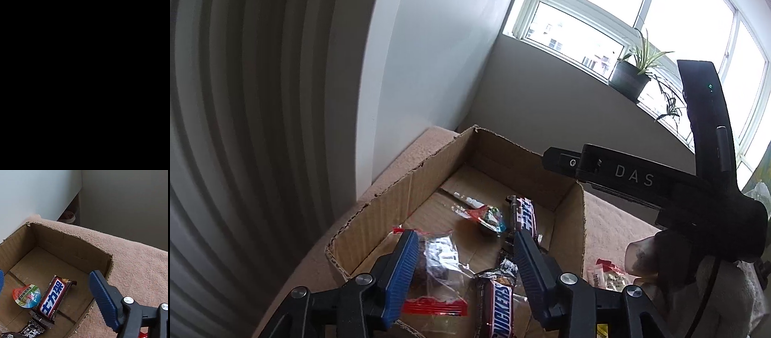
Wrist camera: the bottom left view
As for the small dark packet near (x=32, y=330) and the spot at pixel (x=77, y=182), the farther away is the spot at pixel (x=77, y=182).
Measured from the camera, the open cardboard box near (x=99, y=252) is 20 cm away.
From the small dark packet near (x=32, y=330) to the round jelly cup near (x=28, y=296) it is 5 cm.
